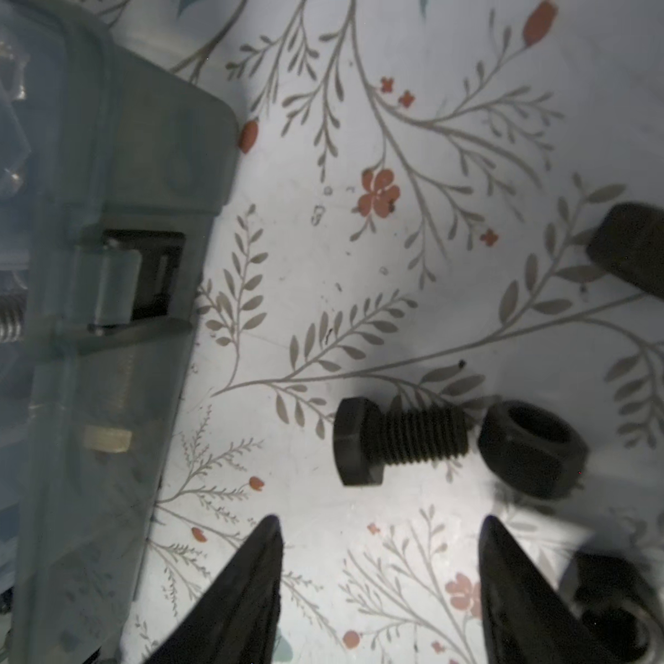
For an arm entering from the right edge of the camera's view, which of the black nut at (530, 449) or the black screw at (398, 443) is first in line?
=> the black nut
From the camera's view, a person staring at the black nut at (530, 449) hears 'look at the black screw at (398, 443)'. Which way do they turn, right or left?
=> left
